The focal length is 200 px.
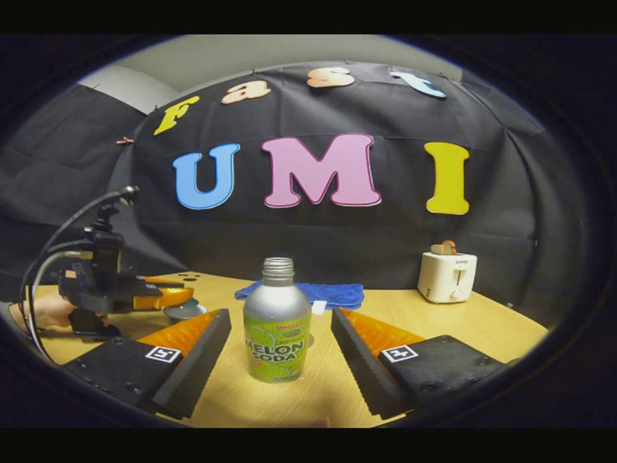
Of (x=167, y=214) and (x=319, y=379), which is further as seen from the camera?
(x=167, y=214)

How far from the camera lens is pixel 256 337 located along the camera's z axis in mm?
158

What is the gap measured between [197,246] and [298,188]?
468 mm

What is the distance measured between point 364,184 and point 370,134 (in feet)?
0.686

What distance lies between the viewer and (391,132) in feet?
1.708

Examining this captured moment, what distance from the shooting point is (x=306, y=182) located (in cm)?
58.8

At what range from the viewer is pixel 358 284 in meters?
0.596

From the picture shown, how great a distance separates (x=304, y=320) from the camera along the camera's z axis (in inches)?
6.75

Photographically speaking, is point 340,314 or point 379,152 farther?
point 379,152

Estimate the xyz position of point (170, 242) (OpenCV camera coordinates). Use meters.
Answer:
(-0.604, 0.041, 0.700)

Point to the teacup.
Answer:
[183,312]

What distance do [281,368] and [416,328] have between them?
30.8cm

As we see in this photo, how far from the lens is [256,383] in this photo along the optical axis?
0.159 metres

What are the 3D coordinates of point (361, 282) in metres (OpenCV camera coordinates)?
(0.179, 0.185, 0.604)

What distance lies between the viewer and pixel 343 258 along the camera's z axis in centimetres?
60.3

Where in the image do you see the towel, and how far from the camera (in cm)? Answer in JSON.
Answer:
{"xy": [318, 292], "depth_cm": 53.8}

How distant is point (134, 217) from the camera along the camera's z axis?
0.569 meters

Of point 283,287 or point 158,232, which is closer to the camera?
point 283,287

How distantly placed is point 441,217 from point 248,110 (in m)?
0.823
